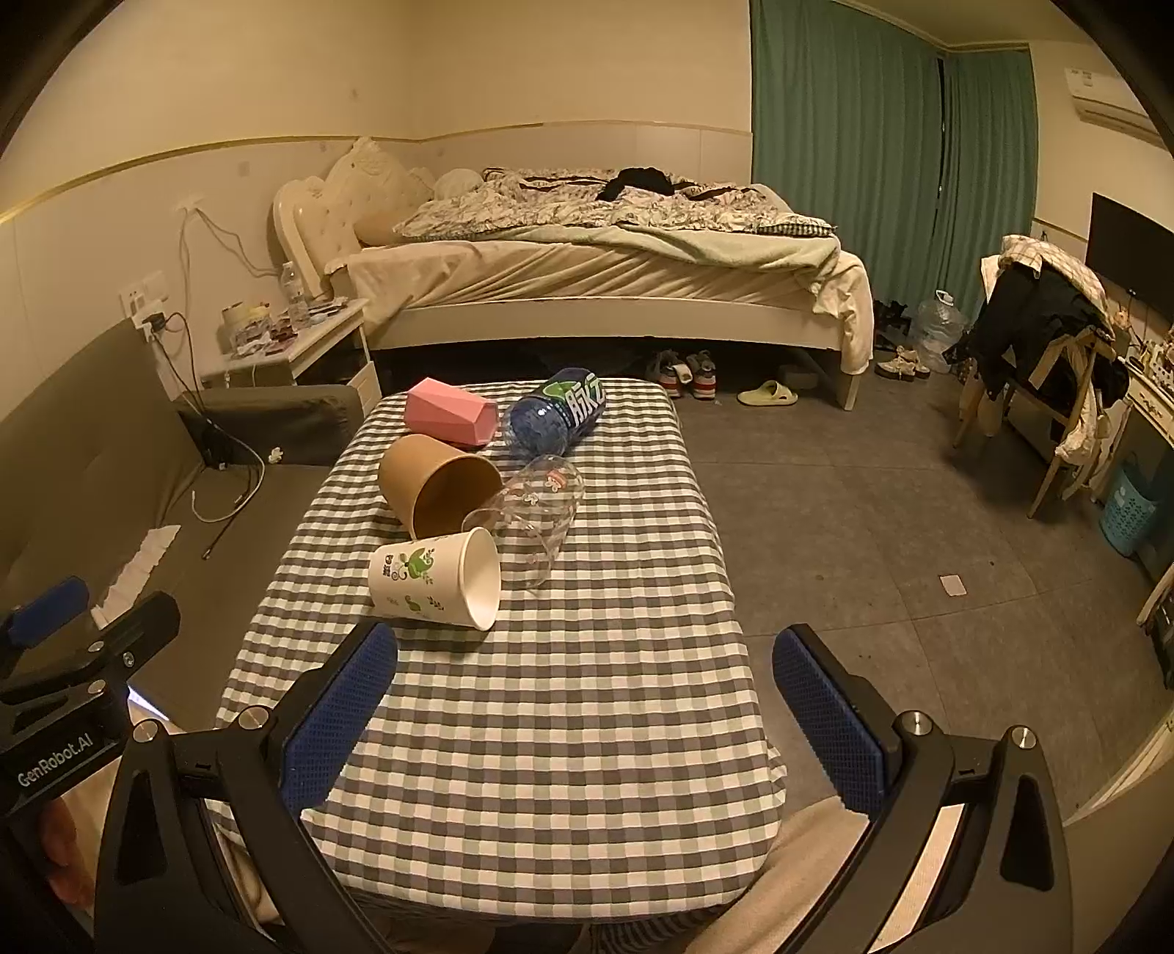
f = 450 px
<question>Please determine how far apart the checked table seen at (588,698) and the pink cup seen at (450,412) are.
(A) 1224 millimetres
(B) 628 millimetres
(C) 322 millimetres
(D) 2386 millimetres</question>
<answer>(C)</answer>
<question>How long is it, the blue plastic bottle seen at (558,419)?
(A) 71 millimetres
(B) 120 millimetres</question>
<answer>(B)</answer>
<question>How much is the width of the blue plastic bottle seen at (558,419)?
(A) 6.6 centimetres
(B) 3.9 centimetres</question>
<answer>(A)</answer>
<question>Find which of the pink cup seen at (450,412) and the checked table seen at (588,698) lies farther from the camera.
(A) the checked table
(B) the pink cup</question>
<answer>(B)</answer>
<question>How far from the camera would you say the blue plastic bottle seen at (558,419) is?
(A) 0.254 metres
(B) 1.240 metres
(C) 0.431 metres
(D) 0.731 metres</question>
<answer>(C)</answer>
